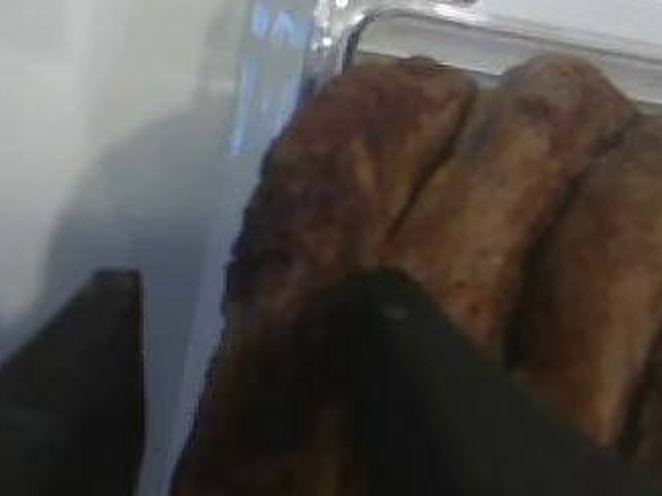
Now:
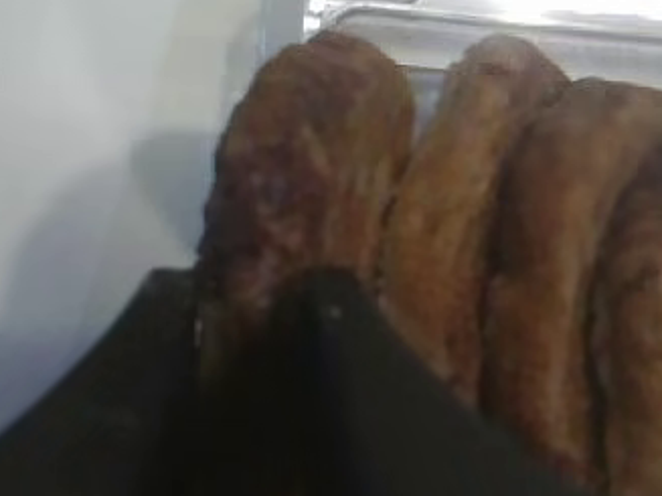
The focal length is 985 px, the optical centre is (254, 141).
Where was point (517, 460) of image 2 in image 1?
on the gripper
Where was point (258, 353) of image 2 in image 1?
moved
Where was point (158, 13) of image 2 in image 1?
out of view
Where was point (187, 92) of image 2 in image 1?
[153, 74]
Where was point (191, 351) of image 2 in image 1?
on the gripper
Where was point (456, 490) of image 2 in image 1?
on the gripper
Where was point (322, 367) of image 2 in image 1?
on the gripper
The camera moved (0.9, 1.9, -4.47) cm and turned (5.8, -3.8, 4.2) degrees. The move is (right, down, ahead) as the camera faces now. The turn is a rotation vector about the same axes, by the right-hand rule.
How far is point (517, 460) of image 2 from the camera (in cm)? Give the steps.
In image 1: it moves with the camera, so can't triangulate
Estimated depth: about 7.6 cm
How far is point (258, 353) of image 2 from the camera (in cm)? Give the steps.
In image 1: it moved, so can't triangulate
Estimated depth: about 11.6 cm
